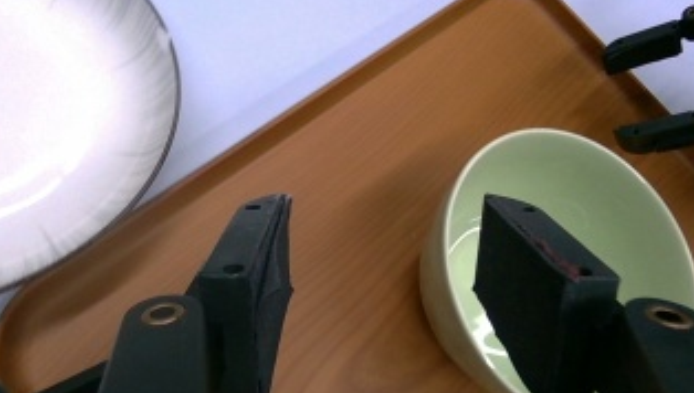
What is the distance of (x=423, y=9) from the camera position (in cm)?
31.2

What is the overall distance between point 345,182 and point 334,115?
3.8 cm

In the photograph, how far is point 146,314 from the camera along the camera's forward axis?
6.7 cm

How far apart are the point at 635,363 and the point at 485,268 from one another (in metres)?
0.039

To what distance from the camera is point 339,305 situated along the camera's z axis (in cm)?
22.3

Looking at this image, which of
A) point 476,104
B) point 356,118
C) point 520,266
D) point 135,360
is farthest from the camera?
point 476,104

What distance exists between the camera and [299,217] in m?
0.233

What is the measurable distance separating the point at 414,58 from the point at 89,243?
0.205 m

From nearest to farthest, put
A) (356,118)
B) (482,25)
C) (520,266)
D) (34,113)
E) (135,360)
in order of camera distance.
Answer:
(135,360), (520,266), (34,113), (356,118), (482,25)

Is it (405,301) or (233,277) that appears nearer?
(233,277)

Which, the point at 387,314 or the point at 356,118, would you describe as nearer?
the point at 387,314

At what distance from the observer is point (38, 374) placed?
0.585ft

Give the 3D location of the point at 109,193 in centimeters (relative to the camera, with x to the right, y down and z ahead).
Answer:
(-10.1, -0.1, 20.1)

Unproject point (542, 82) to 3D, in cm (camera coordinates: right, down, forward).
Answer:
(12.7, -7.4, 31.6)

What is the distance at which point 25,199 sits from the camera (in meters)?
0.196

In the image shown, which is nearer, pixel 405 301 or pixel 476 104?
pixel 405 301

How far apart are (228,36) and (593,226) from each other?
213mm

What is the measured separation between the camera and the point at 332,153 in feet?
0.824

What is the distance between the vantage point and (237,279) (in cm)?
7.1

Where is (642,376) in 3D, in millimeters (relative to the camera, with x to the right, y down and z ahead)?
(37, 23, 61)

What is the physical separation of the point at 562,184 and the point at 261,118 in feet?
0.504

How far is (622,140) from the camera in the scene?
27.1cm

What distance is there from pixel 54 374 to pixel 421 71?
0.239 meters
